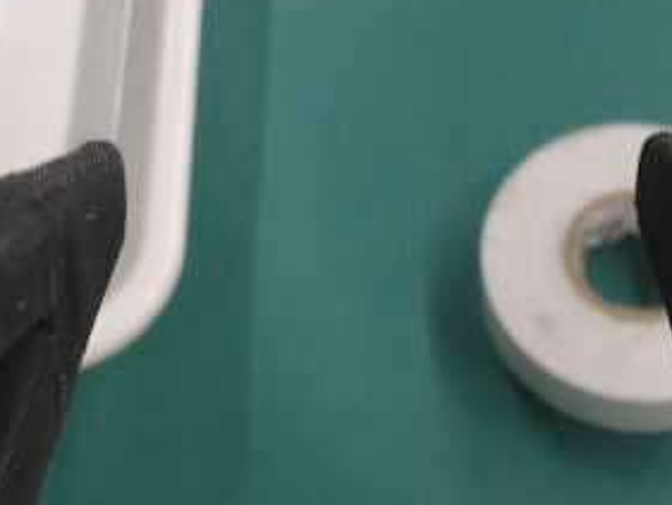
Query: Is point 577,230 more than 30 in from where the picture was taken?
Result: No
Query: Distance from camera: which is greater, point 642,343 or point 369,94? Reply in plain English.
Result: Point 369,94, I'd say.
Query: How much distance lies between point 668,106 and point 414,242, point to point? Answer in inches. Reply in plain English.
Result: About 3.2 in apart.
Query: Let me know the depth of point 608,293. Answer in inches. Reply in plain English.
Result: About 15.4 in from the camera.
